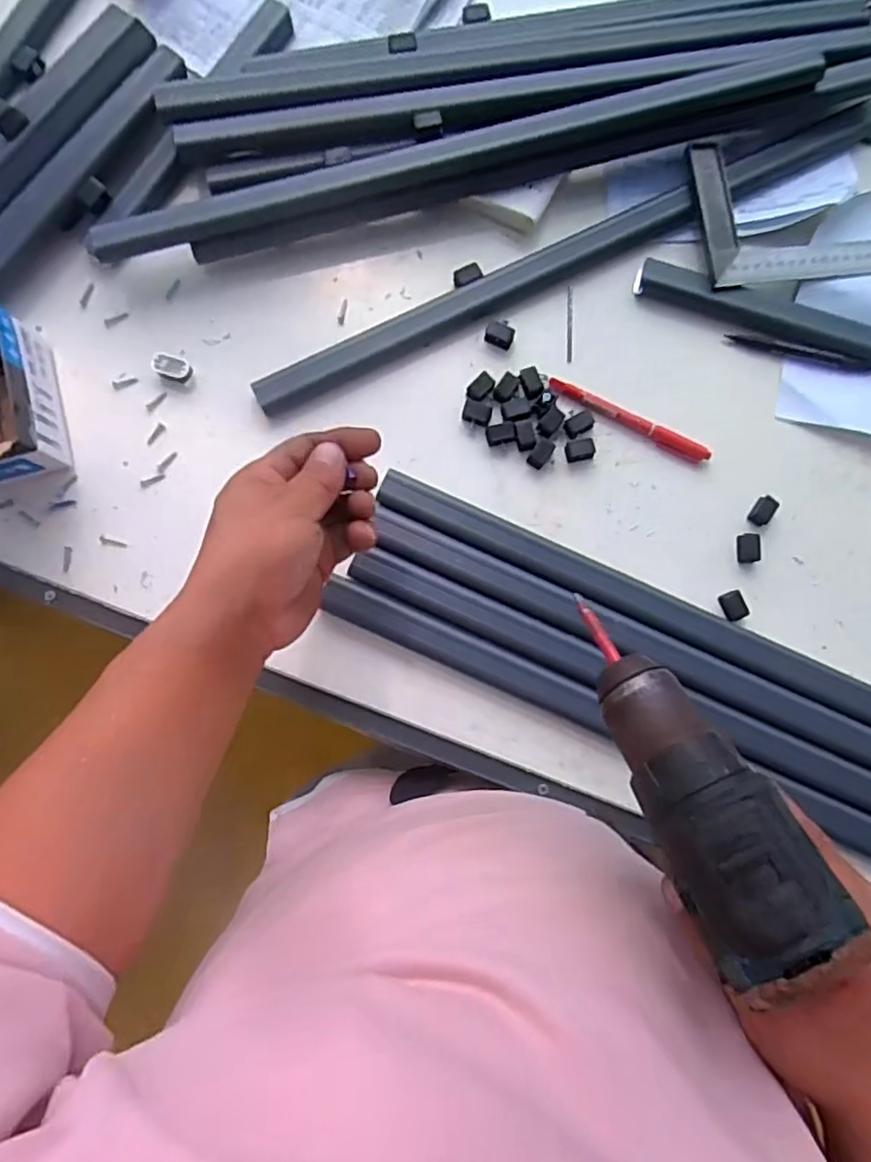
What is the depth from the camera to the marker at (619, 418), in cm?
52.1
